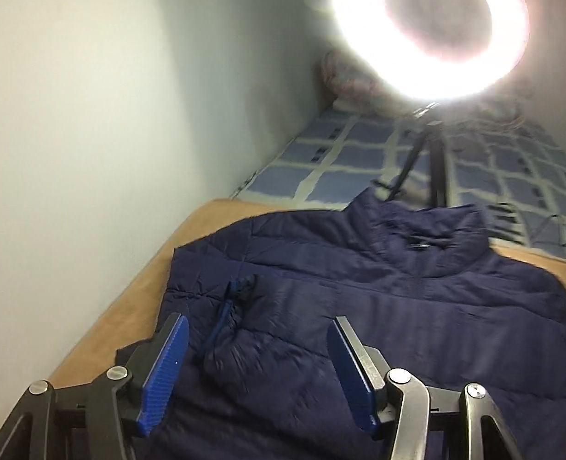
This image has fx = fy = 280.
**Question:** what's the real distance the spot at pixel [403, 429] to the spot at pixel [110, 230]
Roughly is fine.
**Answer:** 42 cm

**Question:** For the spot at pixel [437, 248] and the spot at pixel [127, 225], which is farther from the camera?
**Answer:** the spot at pixel [127, 225]

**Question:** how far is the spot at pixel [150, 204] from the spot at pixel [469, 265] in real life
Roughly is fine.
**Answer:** 47 cm

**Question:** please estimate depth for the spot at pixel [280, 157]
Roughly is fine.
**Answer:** 67 cm

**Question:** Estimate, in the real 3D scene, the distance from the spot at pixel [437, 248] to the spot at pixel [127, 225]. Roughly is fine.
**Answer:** 44 cm

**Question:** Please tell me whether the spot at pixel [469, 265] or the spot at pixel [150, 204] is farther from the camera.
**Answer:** the spot at pixel [150, 204]

